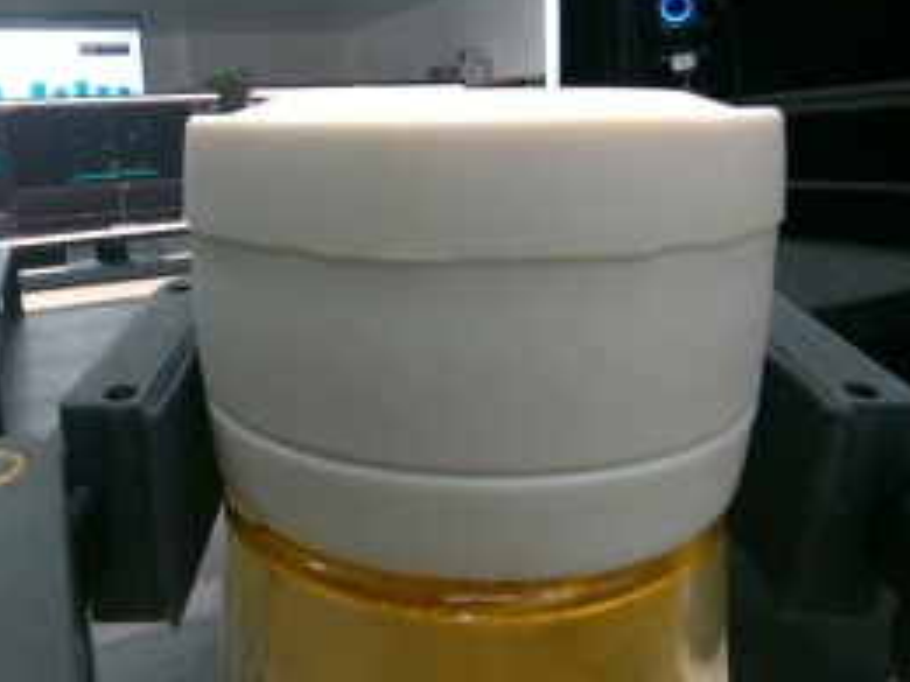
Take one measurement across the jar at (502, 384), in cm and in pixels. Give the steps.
True span ≈ 5.3 cm
Edges: (204, 384), (757, 384)
Span in the image = 757 - 204 = 553 px
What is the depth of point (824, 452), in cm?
7.3
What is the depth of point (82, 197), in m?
1.654
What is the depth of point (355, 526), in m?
0.067
